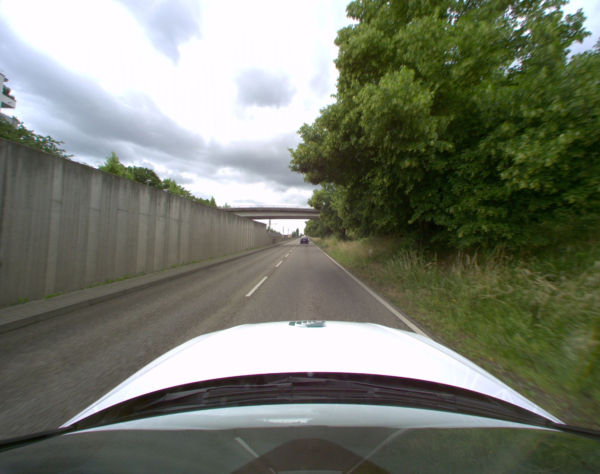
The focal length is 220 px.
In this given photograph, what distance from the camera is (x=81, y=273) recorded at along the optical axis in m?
6.04

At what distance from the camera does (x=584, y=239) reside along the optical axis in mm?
4654

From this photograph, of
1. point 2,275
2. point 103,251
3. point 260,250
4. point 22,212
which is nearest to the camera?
point 2,275

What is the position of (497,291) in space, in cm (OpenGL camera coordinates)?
(313, -89, -363)

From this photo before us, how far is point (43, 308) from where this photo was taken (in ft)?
14.8

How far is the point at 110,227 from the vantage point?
6.91m

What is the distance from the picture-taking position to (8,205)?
4.55 m

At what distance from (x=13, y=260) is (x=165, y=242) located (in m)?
5.07

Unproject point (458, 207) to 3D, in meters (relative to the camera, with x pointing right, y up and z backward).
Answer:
(3.66, 0.67, -5.33)

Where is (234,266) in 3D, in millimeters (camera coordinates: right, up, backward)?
(-3806, -1646, -12280)

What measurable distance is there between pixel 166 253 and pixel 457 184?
1085 centimetres

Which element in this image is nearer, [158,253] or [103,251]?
[103,251]

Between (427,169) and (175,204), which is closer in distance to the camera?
(427,169)

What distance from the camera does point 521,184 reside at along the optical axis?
393cm

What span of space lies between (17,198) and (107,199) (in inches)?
84.2

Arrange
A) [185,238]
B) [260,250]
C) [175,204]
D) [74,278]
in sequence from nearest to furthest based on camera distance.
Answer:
[74,278], [175,204], [185,238], [260,250]

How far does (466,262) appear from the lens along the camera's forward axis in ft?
22.1

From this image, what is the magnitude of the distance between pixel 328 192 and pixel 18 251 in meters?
20.8

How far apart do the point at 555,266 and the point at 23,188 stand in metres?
11.1

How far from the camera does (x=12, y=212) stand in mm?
4584

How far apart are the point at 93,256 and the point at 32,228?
1.64 meters

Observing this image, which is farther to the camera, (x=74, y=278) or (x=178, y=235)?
(x=178, y=235)

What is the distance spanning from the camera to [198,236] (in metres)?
12.7
